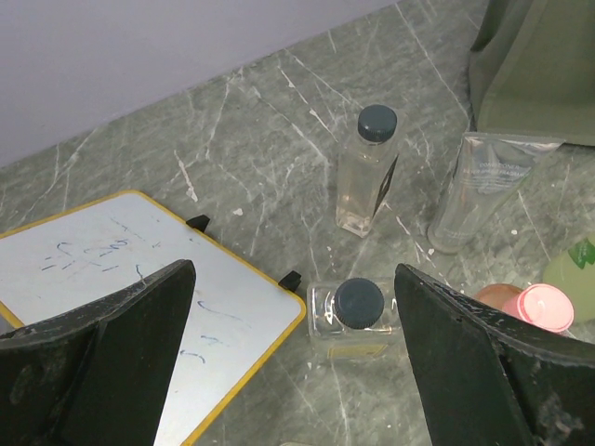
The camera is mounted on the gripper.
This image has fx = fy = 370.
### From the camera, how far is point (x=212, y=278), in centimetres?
40.6 centimetres.

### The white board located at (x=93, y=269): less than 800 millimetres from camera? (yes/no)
Yes.

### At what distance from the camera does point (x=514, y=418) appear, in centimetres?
6.7 centimetres.

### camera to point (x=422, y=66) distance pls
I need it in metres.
0.612 metres.

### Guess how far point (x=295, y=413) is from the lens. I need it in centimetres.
38.7 centimetres.

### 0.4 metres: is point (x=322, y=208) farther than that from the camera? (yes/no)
Yes.

